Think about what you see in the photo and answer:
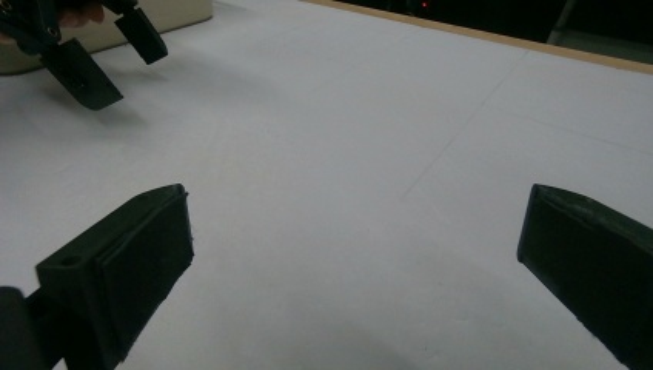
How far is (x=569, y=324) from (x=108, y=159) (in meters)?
0.256

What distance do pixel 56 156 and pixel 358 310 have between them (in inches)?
8.31

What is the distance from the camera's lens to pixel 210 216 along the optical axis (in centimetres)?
17.4

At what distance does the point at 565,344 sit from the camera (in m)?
0.127

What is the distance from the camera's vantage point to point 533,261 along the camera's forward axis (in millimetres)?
84

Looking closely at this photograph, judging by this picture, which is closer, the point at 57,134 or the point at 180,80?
the point at 57,134

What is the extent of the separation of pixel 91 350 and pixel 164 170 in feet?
0.530

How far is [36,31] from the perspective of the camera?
7.02 inches

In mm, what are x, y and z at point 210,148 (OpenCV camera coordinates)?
(-75, -23, 218)

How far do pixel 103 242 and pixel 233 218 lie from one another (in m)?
0.114

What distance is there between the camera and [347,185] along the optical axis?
193mm

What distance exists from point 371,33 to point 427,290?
13.13 inches

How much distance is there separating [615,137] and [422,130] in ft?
0.437

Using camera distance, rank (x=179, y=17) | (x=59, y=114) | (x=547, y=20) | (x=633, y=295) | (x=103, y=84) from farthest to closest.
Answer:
(x=547, y=20) → (x=179, y=17) → (x=59, y=114) → (x=103, y=84) → (x=633, y=295)

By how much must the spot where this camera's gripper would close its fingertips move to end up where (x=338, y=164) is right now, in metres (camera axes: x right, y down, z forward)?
(-0.001, -0.019, 0.095)

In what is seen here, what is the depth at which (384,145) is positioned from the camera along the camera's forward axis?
8.75 inches

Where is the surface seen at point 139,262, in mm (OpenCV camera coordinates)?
(-37, 16, 66)

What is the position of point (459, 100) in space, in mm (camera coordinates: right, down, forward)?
(108, -67, 269)

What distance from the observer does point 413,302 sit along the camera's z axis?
139 mm

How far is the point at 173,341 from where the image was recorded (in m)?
0.127

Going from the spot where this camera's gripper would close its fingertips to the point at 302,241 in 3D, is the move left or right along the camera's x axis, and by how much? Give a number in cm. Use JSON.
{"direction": "left", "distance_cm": 2.0}

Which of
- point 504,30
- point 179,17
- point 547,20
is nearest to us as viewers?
point 179,17

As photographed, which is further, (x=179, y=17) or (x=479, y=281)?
(x=179, y=17)

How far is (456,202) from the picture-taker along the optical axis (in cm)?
18.3

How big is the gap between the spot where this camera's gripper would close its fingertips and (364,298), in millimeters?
50

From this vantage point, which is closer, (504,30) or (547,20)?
(547,20)

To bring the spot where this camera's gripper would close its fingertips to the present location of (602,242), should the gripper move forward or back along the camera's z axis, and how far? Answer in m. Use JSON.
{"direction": "back", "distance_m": 0.046}
